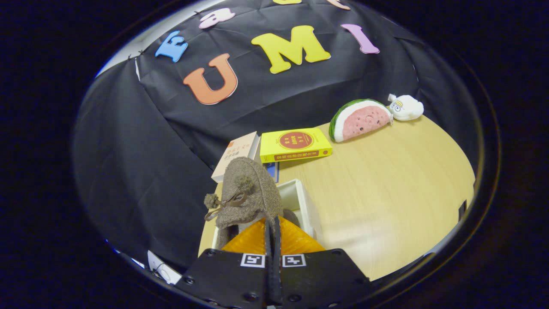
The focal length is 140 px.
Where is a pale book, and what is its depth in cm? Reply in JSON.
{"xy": [236, 153], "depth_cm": 58.3}
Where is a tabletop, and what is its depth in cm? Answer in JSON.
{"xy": [385, 198], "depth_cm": 27.6}
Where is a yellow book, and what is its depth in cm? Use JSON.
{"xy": [296, 144], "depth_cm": 52.1}
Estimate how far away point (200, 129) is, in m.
0.792
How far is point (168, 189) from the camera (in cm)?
63.1
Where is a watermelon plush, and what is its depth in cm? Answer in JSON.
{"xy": [360, 119], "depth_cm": 45.6}
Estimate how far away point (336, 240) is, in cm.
24.9
